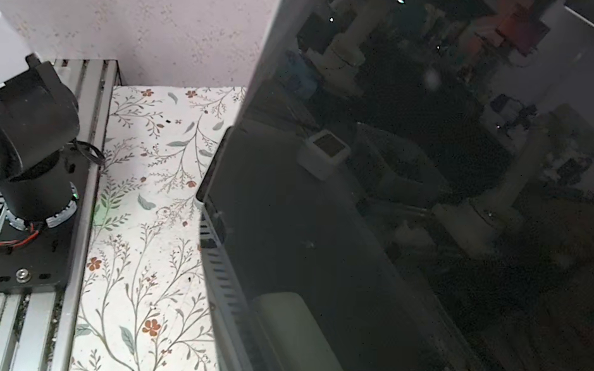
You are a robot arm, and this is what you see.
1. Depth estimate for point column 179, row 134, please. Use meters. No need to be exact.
0.56 m
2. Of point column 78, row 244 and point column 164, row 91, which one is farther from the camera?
point column 164, row 91
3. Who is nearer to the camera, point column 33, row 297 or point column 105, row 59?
point column 33, row 297
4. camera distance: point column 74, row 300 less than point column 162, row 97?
yes
